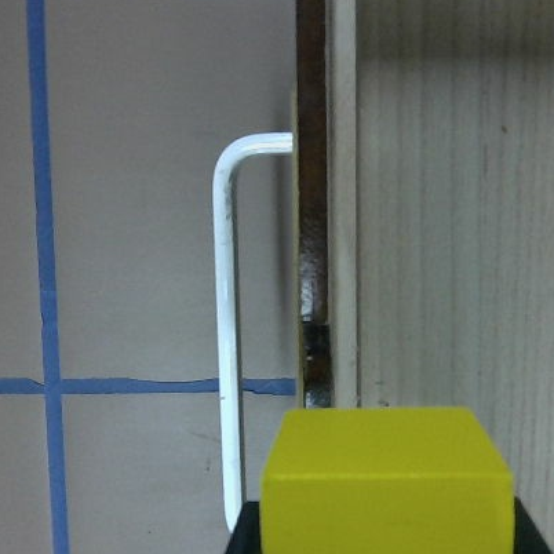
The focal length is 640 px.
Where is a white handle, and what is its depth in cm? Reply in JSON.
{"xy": [277, 142], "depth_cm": 24.3}
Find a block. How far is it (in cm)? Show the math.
Position in the image: (387, 514)
Endpoints: (261, 520), (513, 520)
Size in pixels = 513 - 261 = 252 px
Physical size ≈ 5.2 cm
Depth = focal length · physical size / size in pixels = 640 · 5.2 / 252 = 13.2 cm
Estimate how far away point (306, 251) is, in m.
0.21
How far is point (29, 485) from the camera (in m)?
0.41
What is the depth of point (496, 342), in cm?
26.9
